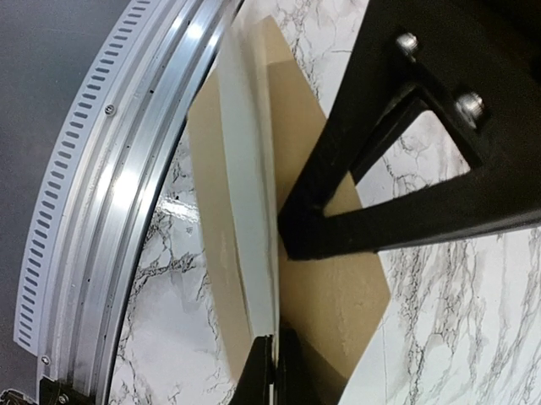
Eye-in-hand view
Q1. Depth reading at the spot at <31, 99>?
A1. 24.4 cm

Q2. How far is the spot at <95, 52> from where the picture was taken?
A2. 25.5 cm

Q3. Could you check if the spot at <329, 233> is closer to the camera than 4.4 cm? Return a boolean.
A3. false

